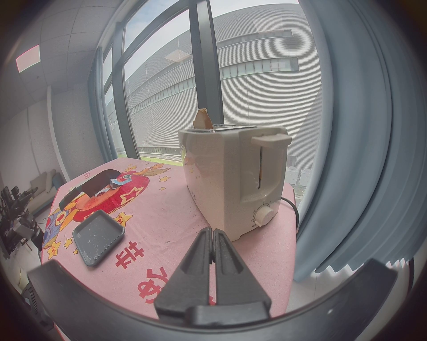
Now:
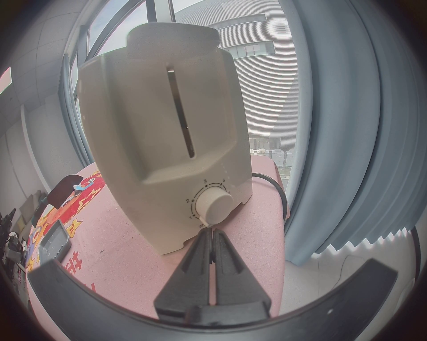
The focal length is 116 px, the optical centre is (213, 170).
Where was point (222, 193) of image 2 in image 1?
[270, 209]
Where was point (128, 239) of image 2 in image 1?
[193, 233]
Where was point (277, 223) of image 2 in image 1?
[293, 229]
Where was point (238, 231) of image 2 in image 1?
[270, 232]
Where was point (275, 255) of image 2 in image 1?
[291, 246]
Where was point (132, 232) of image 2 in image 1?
[195, 229]
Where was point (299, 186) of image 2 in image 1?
[309, 208]
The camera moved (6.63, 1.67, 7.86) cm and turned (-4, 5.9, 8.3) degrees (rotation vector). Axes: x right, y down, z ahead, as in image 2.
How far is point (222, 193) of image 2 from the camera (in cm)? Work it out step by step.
Match in image 1: (270, 209)
Lens distortion: too large to triangulate
Estimated depth ~ 8.6 cm
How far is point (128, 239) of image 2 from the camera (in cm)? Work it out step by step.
Match in image 1: (193, 233)
Lens distortion: too large to triangulate
Estimated depth ~ 11.0 cm
